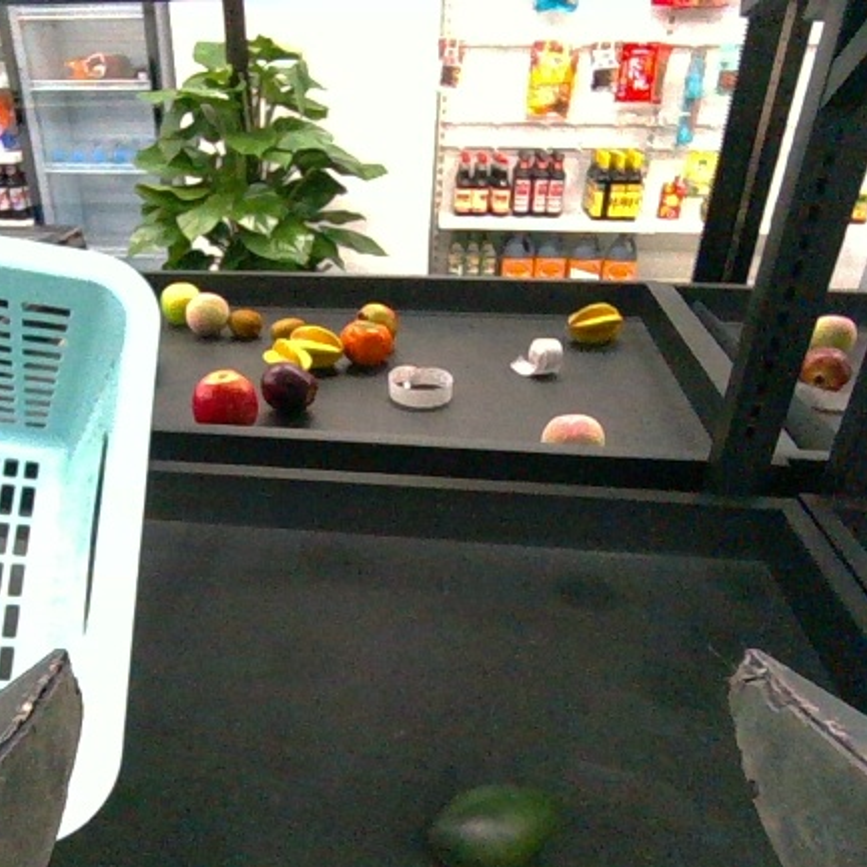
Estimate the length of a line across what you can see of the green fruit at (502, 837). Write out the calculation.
Actual size ≈ 6.2 cm
Edge pixels: (460, 795), (527, 861)
Apparent size = √((527 - 460)² + (861 - 795)²) = 94 px
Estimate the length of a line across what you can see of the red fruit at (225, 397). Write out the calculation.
Actual size ≈ 9.0 cm
Edge pixels: (193, 397), (257, 397)
Apparent size = 257 - 193 = 64 px
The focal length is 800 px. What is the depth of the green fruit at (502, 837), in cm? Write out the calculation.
Depth = focal length · actual size / apparent size = 800 · 6.2 / 94 = 52.8 cm
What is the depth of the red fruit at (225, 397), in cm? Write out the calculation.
Depth = focal length · actual size / apparent size = 800 · 9.0 / 64 = 112.5 cm
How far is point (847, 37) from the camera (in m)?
0.64
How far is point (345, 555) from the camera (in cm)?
87.3
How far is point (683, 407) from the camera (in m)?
1.18
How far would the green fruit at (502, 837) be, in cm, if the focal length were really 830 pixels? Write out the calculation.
Depth = focal length · actual size / apparent size = 830 · 6.2 / 94 = 54.7 cm
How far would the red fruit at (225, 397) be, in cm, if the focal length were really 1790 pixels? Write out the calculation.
Depth = focal length · actual size / apparent size = 1790 · 9.0 / 64 = 251.7 cm
